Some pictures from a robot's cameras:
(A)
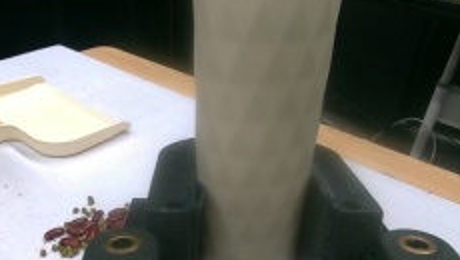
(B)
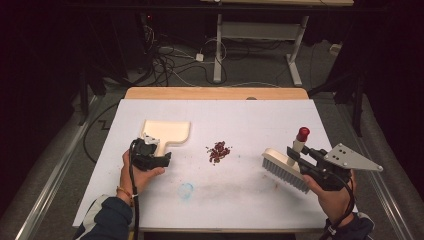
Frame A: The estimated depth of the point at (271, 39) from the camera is 7.0 cm.
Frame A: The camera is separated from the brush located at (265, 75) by 7.3 cm.
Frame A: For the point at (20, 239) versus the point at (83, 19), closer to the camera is the point at (20, 239).
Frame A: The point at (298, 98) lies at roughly 7.6 cm from the camera.
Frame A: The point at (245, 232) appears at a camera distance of 8.5 cm.
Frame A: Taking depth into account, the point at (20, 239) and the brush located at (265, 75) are 32.1 cm apart.
